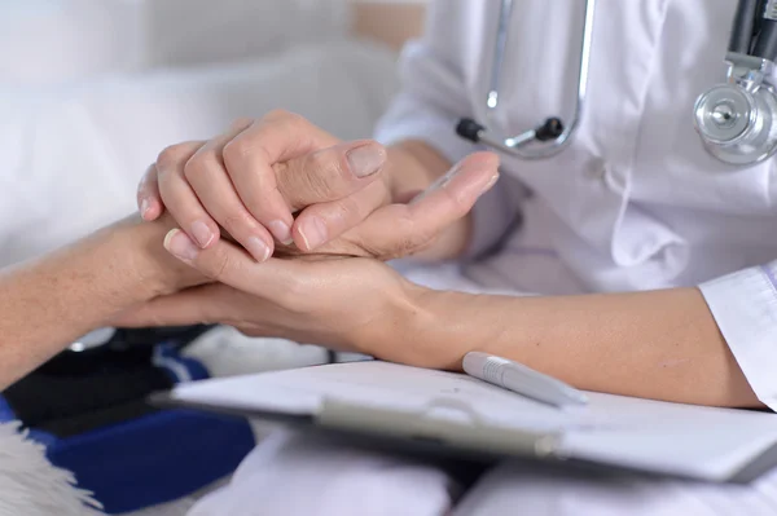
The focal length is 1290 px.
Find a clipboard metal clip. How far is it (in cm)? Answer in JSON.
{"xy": [438, 426], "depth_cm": 59.5}
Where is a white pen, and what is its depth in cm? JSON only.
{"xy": [521, 379], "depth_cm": 66.9}
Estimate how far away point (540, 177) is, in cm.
87.2
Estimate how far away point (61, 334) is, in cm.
78.2
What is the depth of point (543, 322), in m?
0.745
